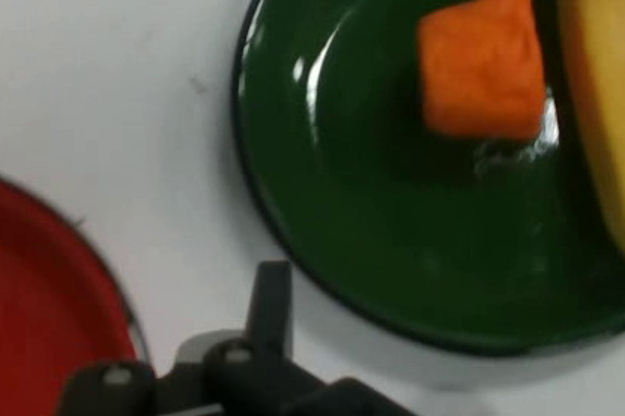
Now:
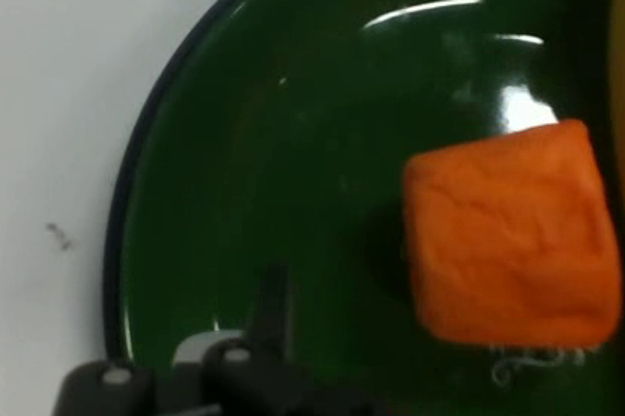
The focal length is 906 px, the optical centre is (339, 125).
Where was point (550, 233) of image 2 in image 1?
[501, 49]
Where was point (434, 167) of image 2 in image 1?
[433, 18]
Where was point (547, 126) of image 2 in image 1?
out of view
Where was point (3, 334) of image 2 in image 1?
[163, 140]
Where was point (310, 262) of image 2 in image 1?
[357, 98]
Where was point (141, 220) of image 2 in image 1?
[251, 62]
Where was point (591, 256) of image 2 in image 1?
[525, 60]
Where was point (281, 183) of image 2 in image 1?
[339, 49]
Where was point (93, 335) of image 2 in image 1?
[219, 142]
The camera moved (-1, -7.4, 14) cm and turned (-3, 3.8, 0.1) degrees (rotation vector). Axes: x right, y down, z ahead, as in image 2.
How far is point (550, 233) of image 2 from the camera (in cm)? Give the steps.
Match in image 1: (501, 49)
Lens distortion: small
With the camera's turn undone = (501, 49) rotated by (3, -3.8, -0.1) degrees = (440, 2)
Disparity in y = 2 - 233 = -231 px
Pixels from centre = 2 - 125 = -123 px
Depth = (focal length * move down - pixels from centre * move ahead) / disparity = (906 * (-7.4) - (-123) * 14) / (-231) = (-6704.4 - (-1722)) / (-231) = -4982.4 / (-231) = 21.6 cm
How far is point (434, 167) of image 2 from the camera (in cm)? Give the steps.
Match in image 1: (433, 18)
Lens distortion: small
With the camera's turn undone = (433, 18) rotated by (3, -3.8, -0.1) degrees = (373, -30)
Disparity in y = -30 - 167 = -197 px
Pixels from centre = -30 - 125 = -155 px
Depth = (focal length * move down - pixels from centre * move ahead) / disparity = (906 * (-7.4) - (-155) * 14) / (-197) = (-6704.4 - (-2170)) / (-197) = -4534.4 / (-197) = 23.0 cm
